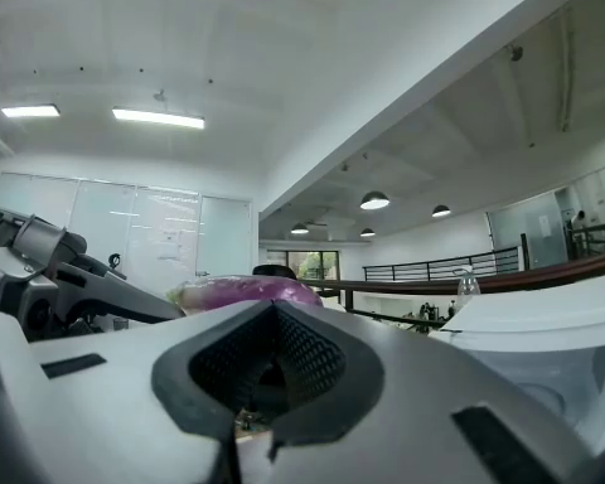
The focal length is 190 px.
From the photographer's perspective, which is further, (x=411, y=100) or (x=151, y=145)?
(x=151, y=145)

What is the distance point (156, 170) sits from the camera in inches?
98.28

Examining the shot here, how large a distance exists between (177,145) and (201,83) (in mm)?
1205

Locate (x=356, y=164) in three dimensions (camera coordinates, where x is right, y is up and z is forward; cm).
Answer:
(111.6, 153.3, 361.0)

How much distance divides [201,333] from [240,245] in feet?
10.38

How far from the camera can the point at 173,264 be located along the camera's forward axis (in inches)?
98.08

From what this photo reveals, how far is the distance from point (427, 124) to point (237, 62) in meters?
3.08

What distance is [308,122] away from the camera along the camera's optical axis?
2.05 m

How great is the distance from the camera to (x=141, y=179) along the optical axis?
2358 millimetres

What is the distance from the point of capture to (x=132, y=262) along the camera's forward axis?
2.18 m

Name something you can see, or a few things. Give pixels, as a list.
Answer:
- eggplant (251, 290)

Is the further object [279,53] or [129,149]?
[129,149]

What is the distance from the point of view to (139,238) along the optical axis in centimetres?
227.0

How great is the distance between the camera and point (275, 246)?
588.2 centimetres

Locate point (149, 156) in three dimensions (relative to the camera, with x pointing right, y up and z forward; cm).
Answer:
(-263.5, 139.7, 243.0)

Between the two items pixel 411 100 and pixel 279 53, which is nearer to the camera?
pixel 411 100

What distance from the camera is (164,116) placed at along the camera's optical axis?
5.146 feet

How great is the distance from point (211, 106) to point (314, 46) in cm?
180.6
